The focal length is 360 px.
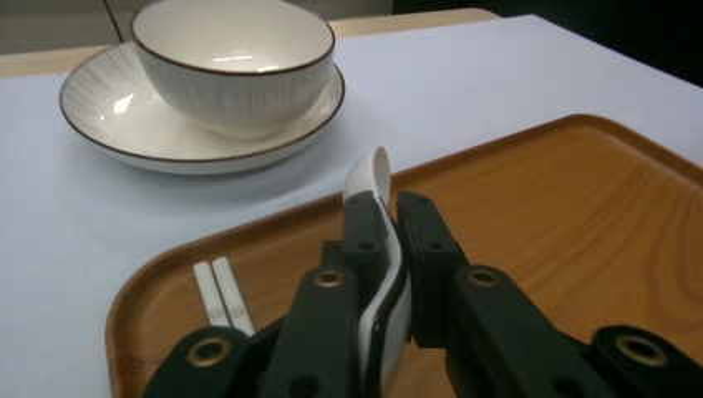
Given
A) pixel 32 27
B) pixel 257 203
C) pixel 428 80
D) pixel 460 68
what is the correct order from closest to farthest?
pixel 257 203 → pixel 428 80 → pixel 460 68 → pixel 32 27

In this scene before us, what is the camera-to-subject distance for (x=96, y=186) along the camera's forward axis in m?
0.209

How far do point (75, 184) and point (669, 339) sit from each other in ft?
1.074

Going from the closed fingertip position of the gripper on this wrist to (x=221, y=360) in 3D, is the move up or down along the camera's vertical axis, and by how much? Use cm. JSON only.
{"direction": "down", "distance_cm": 1.8}

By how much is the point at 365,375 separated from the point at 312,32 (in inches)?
9.18

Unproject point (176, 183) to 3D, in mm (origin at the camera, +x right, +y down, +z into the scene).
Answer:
(-106, -10, 218)

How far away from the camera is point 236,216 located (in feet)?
0.675

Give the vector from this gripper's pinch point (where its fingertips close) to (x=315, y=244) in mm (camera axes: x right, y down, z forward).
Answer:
(-29, 17, 78)

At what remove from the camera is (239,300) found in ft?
0.525

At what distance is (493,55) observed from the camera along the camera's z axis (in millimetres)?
414

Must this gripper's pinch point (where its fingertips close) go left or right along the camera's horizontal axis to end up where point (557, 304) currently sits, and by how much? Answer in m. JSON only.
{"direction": "right", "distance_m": 0.095}

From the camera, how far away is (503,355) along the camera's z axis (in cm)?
5.3

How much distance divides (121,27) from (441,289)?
4.896 feet

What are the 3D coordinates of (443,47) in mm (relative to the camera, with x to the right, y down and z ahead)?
(105, -175, 413)

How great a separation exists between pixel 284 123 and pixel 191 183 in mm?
67

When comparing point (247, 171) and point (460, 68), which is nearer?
point (247, 171)

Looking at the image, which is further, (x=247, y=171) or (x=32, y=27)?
(x=32, y=27)

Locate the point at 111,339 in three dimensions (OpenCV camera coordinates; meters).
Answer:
(-0.093, 0.054, 0.138)

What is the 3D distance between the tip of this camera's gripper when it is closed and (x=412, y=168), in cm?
12.3

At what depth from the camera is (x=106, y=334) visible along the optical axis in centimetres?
13.9

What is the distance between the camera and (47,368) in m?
0.140

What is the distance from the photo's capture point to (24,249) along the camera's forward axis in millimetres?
175

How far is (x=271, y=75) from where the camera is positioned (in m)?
0.184

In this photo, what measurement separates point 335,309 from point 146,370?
119 millimetres

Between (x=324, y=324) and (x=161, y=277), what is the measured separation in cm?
13.4

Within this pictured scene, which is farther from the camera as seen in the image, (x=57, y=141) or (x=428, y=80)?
(x=428, y=80)

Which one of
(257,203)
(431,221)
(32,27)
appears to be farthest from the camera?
(32,27)
